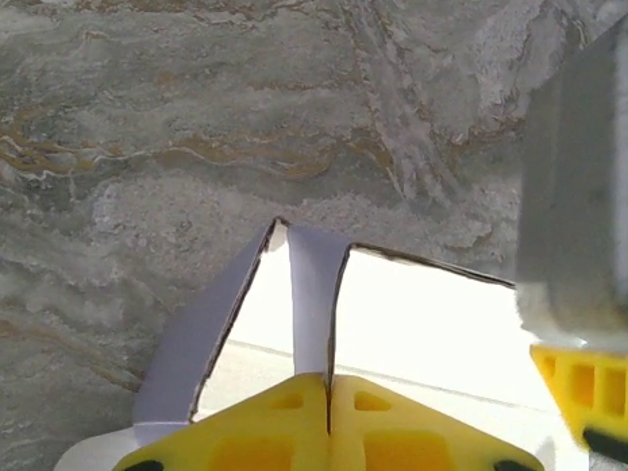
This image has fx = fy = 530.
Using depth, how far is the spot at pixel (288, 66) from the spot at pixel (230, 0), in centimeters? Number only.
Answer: 5.1
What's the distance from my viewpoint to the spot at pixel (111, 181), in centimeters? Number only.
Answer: 24.6
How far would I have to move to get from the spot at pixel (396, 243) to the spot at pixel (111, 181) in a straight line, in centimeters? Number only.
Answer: 15.2
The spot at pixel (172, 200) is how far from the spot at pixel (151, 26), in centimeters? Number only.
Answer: 9.8
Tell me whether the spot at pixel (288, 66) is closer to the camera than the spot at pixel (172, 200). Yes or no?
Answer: No.
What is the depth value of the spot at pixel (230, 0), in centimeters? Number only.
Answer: 29.9
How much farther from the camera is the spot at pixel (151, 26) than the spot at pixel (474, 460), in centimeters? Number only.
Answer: 21.1
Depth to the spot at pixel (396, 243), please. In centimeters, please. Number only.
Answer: 29.8
